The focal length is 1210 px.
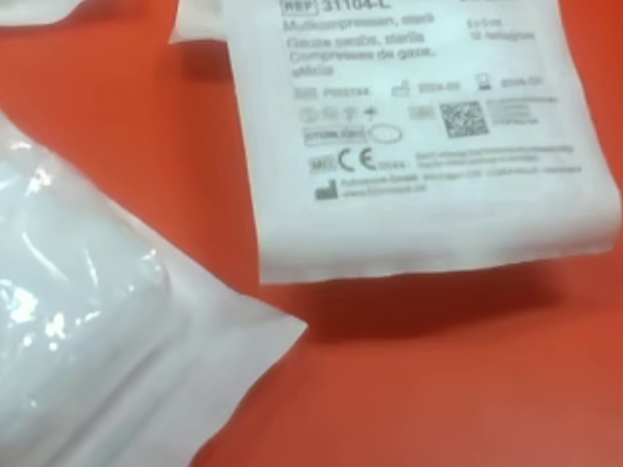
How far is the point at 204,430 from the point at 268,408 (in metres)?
0.016

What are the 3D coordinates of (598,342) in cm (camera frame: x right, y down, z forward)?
(5.8, 2.2, 24.9)

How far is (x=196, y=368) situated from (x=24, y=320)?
1.41 inches

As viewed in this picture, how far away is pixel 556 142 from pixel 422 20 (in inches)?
1.47

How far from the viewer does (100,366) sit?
0.703 feet

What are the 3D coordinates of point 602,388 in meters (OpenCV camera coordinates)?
(0.058, 0.031, 0.243)

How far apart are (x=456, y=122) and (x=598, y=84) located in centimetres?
6.3

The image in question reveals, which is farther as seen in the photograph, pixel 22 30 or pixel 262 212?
pixel 22 30

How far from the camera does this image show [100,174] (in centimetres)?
25.8

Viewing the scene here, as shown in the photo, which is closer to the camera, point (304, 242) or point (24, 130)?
point (304, 242)

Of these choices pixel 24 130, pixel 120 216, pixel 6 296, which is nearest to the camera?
pixel 6 296

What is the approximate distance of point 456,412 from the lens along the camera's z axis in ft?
0.781

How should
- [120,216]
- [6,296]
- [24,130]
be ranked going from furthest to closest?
1. [24,130]
2. [120,216]
3. [6,296]

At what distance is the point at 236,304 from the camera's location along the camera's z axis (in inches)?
9.40

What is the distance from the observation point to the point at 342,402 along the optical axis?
23.7 centimetres

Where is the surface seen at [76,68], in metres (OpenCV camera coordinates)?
(-0.052, -0.037, 0.272)

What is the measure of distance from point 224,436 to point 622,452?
0.076m

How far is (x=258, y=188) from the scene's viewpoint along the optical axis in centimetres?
22.3

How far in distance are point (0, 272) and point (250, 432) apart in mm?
56

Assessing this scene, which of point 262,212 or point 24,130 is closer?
point 262,212

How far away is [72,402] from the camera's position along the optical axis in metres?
0.212

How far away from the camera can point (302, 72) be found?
0.776ft

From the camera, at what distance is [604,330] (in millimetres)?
250
